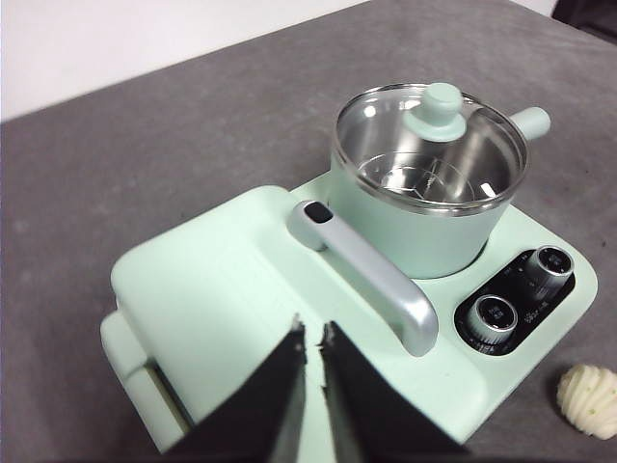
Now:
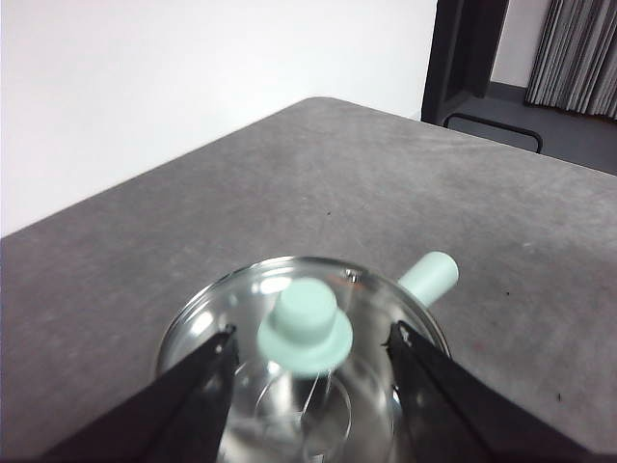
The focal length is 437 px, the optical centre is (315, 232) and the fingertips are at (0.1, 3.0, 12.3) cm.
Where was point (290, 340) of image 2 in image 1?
[425, 120]
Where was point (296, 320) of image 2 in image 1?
[434, 102]
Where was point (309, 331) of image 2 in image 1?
[441, 110]
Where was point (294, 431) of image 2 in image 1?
[407, 194]
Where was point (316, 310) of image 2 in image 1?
[448, 98]
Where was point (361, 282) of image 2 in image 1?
[473, 110]
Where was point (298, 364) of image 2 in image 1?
[428, 134]
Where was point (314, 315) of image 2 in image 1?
[446, 102]
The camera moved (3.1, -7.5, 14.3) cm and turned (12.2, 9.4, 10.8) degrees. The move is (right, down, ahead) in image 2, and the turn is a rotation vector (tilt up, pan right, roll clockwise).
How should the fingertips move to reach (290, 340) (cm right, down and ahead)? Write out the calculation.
Same point in image 1: (425, 120)
Lens distortion: small
Corrected for the turn = (425, 120) rotated by (-12.2, -9.4, -10.8) degrees = (336, 206)
Disparity in y = 206 - 340 = -134 px
Pixels from centre = 206 - 232 = -26 px
Depth = (focal length × move down - pixels from centre × move ahead) / disparity = (437 × (-7.5) - (-26) × 14.3) / (-134) = (-3277.5 - (-371.8)) / (-134) = -2905.7 / (-134) = 21.7 cm
Right of the camera = (x - centre x) × depth / focal length = (290 - 315) × 21.7 / 437 = -1.2 cm
Down from the camera = (y - centre y) × depth / focal length = (340 - 232) × 21.7 / 437 = 5.4 cm
From the fingertips = (right, down, depth) - fingertips = (-1.2, 5.4, 21.7) - (0.1, 3.0, 12.3) = (-1.3, 2.4, 9.4) cm
Between the fingers? no
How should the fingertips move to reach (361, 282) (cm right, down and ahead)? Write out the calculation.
Same point in image 1: (473, 110)
Lens distortion: small
Corrected for the turn = (473, 110) rotated by (-12.2, -9.4, -10.8) degrees = (377, 190)
Disparity in y = 190 - 282 = -92 px
Pixels from centre = 190 - 232 = -42 px
Depth = (focal length × move down - pixels from centre × move ahead) / disparity = (437 × (-7.5) - (-42) × 14.3) / (-92) = (-3277.5 - (-600.6)) / (-92) = -2676.9 / (-92) = 29.1 cm
Right of the camera = (x - centre x) × depth / focal length = (361 - 315) × 29.1 / 437 = 3.1 cm
Down from the camera = (y - centre y) × depth / focal length = (282 - 232) × 29.1 / 437 = 3.3 cm
From the fingertips = (right, down, depth) - fingertips = (3.1, 3.3, 29.1) - (0.1, 3.0, 12.3) = (3.0, 0.3, 16.8) cm
Between the fingers? no
